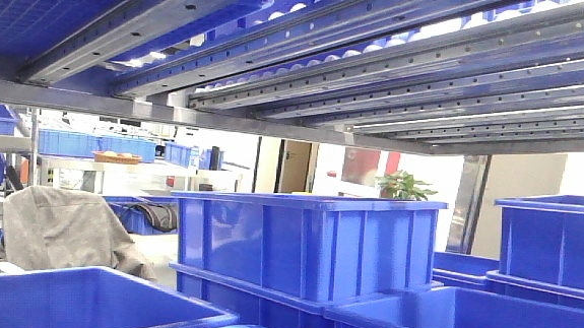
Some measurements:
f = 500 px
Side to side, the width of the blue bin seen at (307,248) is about 15.7 cm.
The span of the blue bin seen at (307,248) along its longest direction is 48.6 cm.
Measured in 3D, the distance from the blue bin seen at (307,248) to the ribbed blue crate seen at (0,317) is 50.9 cm.
